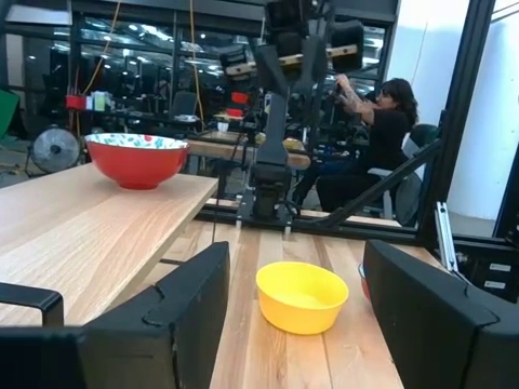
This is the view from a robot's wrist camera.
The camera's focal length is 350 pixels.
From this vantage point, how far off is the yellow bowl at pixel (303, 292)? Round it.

50 cm

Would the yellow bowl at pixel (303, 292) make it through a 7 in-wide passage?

yep

